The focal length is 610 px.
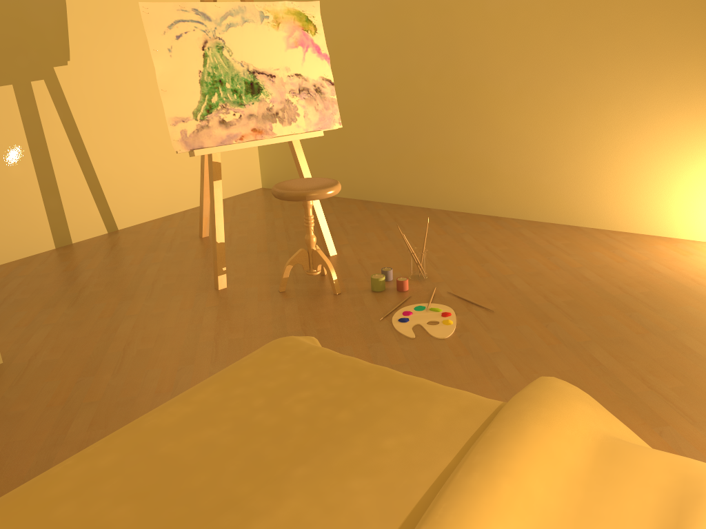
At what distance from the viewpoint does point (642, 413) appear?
2014 millimetres

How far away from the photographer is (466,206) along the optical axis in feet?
14.6

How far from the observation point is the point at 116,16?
13.9 ft

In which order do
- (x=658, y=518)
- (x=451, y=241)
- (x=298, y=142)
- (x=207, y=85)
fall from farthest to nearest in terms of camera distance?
(x=451, y=241) > (x=298, y=142) > (x=207, y=85) > (x=658, y=518)

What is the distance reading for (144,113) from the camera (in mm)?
4537

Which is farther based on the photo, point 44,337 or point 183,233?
point 183,233

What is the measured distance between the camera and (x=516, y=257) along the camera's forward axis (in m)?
3.49

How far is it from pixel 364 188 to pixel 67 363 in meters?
2.90

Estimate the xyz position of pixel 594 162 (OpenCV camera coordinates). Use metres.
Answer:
(1.51, -0.64, 3.82)

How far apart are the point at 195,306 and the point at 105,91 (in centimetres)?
207

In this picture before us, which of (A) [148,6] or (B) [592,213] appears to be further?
(B) [592,213]

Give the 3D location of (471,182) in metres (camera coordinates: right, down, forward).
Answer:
(0.85, -0.58, 4.36)

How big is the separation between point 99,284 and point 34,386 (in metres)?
1.12

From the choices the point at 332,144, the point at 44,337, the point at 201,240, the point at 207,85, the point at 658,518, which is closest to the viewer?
the point at 658,518

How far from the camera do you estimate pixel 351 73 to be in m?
4.68

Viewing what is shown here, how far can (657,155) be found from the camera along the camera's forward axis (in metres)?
3.59

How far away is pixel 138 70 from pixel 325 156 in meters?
1.56

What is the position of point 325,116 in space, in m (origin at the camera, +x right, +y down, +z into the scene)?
(-0.16, -0.86, 3.55)

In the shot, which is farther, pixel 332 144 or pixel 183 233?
pixel 332 144

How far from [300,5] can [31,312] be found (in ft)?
7.18

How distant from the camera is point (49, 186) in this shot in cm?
405

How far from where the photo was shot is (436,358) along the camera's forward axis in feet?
8.00

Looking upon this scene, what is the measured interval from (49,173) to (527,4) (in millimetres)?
3251
